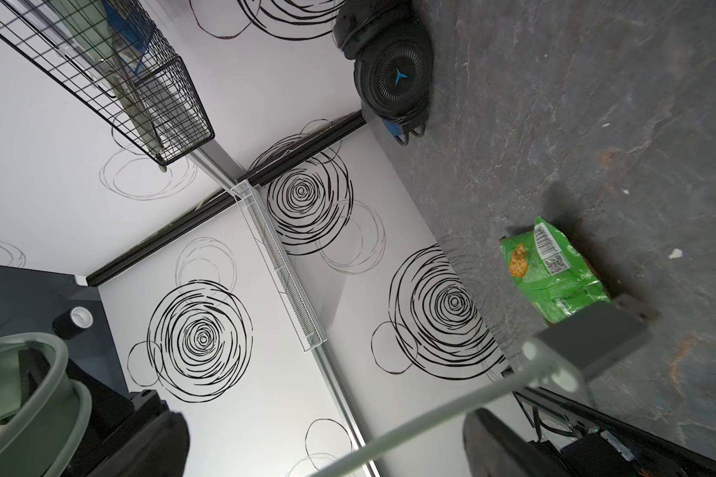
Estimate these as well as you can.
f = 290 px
1. Jaw opening for the earcup at (393, 66)? Tell me briefly.
9.9 centimeters wide.
2. Estimate, in the real 3D scene, the distance from the earcup at (393, 66) to the green snack bag at (556, 281). Tell me briefly.
Close to 29.6 centimeters.
3. Give me the range from the camera to the earcup at (393, 66). Tell me briefly.
I'd say 36.6 centimeters.
